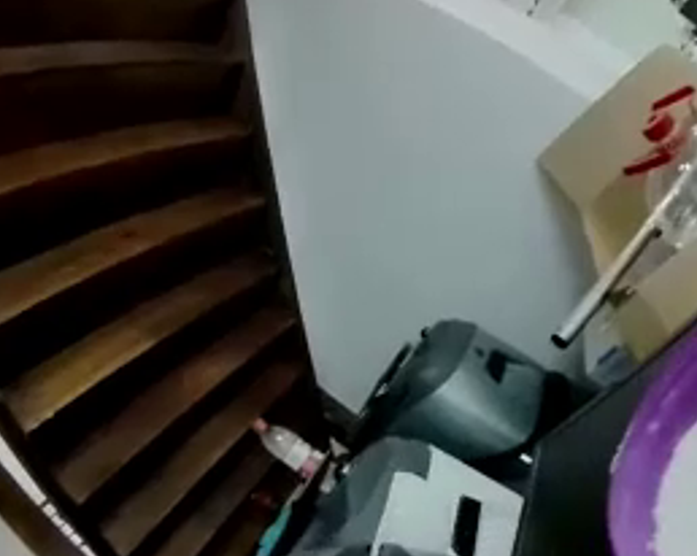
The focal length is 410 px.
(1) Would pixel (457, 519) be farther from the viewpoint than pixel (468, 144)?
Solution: No.
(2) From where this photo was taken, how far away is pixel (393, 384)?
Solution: 118 cm.
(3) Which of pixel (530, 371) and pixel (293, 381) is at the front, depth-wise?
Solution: Pixel (530, 371).
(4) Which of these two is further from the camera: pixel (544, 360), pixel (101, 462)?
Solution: Pixel (544, 360).
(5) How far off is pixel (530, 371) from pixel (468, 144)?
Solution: 80 cm.
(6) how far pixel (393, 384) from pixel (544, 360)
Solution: 69 cm.
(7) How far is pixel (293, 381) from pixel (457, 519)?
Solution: 135 cm.
